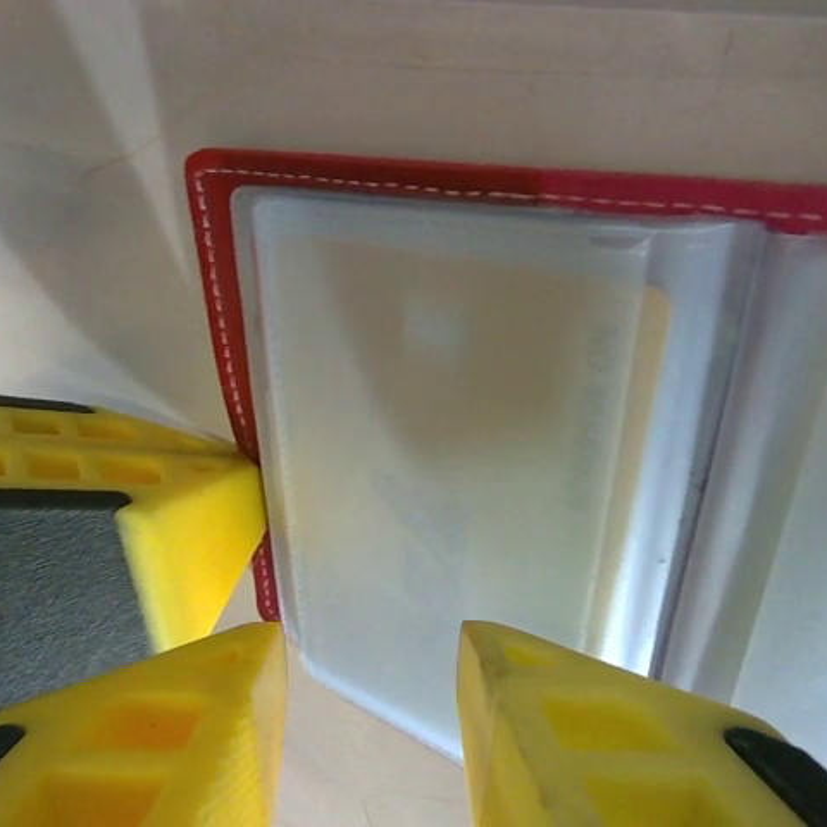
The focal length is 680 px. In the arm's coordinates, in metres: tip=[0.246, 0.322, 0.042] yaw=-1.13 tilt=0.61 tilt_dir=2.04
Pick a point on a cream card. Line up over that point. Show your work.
Cream card: at (545, 448)
Spot straight below the gripper: (430, 591)
Offset right in the image: about 0.015 m
Offset up in the image: about 0.030 m
Image right, in the arm's axes = (cos(yaw), sin(yaw)) = (cos(-1.13), sin(-1.13)) = (0.427, -0.904)
Image up, in the arm's axes = (-sin(yaw), cos(yaw)) = (0.904, 0.427)
Move = offset right * image right + offset up * image up = 0.015 * (0.427, -0.904) + 0.030 * (0.904, 0.427) = (0.034, -0.001) m
Target = tip + move = (0.246, 0.322) + (0.034, -0.001) = (0.280, 0.321) m
Distance to move = sqrt(0.034^2 + (-0.001)^2) = 0.034 m
Lined up already (within 0.02 m)? 0.034 >= 0.02, so no
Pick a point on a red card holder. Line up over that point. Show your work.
Red card holder: at (224, 259)
Spot straight below the gripper: (430, 591)
Offset right in the image: about -0.045 m
Offset up in the image: about 0.043 m
Image right, in the arm's axes = (cos(yaw), sin(yaw)) = (cos(-1.13), sin(-1.13)) = (0.427, -0.904)
Image up, in the arm's axes = (-sin(yaw), cos(yaw)) = (0.904, 0.427)
Move = offset right * image right + offset up * image up = -0.045 * (0.427, -0.904) + 0.043 * (0.904, 0.427) = (0.020, 0.059) m
Target = tip + move = (0.246, 0.322) + (0.020, 0.059) = (0.266, 0.381) m
Distance to move = sqrt(0.020^2 + 0.059^2) = 0.062 m
Lined up already (within 0.02 m)? 0.062 >= 0.02, so no
